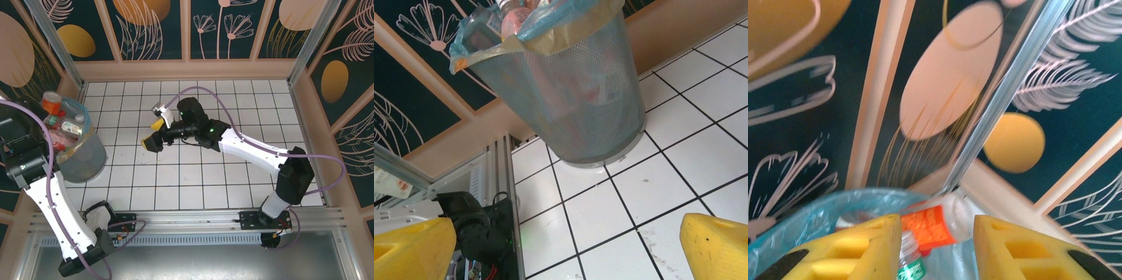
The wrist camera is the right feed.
| end effector lateral offset to the blue-bagged bin at (806,218) | 14.1 cm to the left |
| the blue-bagged bin at (806,218) approach depth from the jaw tips | 11.7 cm |
